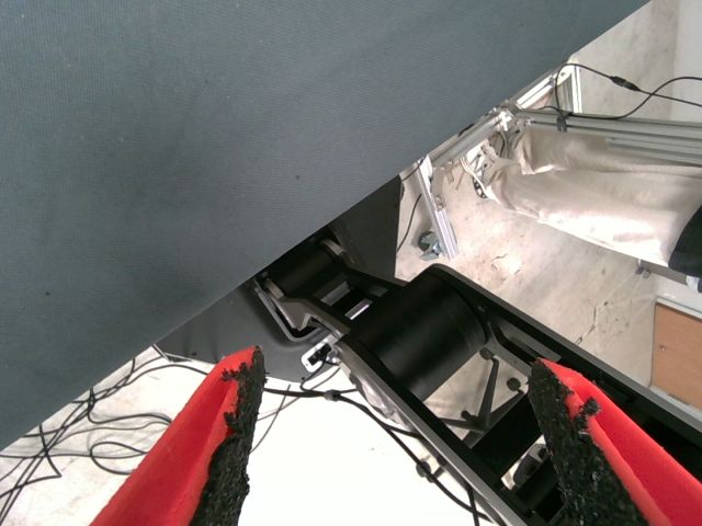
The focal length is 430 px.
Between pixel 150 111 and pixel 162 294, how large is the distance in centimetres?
7.2

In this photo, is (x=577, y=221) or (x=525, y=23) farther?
(x=577, y=221)

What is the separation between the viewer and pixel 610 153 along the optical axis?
3.451 feet

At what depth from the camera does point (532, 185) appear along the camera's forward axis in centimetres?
124.8

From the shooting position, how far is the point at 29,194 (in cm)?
14.3

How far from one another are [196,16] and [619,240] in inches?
46.09

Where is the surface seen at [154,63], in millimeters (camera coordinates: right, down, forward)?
(-72, -72, 149)

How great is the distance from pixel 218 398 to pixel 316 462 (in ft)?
4.959

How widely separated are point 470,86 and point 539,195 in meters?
1.110

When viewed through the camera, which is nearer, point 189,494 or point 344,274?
point 189,494

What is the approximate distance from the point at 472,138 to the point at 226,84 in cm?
120.3

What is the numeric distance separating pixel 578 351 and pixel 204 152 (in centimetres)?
39.0

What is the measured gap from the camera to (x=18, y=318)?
153mm

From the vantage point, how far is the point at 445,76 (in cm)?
21.7

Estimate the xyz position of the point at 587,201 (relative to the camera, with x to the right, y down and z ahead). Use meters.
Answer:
(0.597, -0.173, 1.104)

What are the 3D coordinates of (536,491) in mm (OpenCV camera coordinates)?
(166, 208, 393)

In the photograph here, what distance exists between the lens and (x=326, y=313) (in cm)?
65.6

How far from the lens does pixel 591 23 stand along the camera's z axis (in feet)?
0.849

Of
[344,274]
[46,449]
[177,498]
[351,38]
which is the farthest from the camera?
[46,449]

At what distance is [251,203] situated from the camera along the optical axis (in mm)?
185

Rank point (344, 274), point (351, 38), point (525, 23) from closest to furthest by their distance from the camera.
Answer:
point (351, 38), point (525, 23), point (344, 274)

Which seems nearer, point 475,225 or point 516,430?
point 516,430

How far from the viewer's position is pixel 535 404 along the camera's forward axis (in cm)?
9.7
